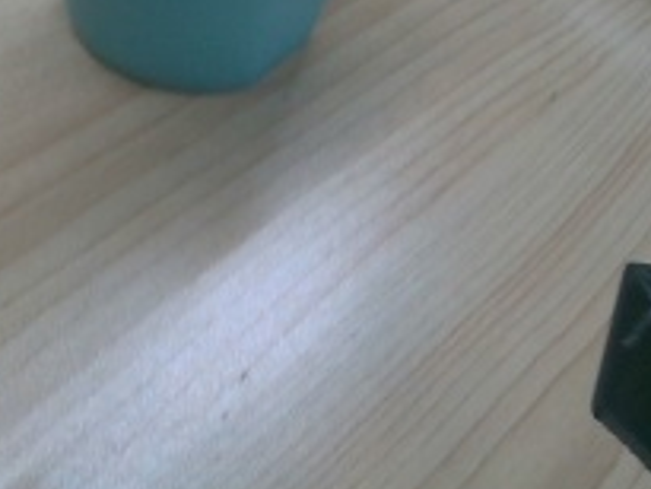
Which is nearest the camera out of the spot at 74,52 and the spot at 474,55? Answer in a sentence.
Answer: Looking at the spot at 74,52 and the spot at 474,55, what sits nearer the lens is the spot at 74,52.
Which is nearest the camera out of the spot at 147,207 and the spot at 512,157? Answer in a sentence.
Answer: Looking at the spot at 147,207 and the spot at 512,157, what sits nearer the lens is the spot at 147,207.
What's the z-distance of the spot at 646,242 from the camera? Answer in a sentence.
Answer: From the lens, the spot at 646,242 is about 18.9 centimetres away.
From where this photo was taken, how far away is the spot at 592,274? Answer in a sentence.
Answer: The distance from the camera to the spot at 592,274 comes out to 17.9 centimetres.
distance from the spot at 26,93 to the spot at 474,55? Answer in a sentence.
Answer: From the spot at 26,93 to the spot at 474,55 it is 13.0 centimetres.
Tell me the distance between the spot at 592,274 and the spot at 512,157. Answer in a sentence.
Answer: The spot at 512,157 lies at a distance from the spot at 592,274 of about 3.9 centimetres.
